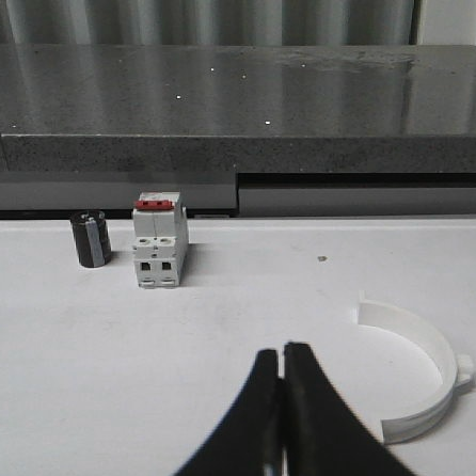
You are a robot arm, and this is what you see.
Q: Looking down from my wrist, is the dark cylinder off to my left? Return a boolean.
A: true
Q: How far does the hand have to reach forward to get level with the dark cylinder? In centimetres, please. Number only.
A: 35.0
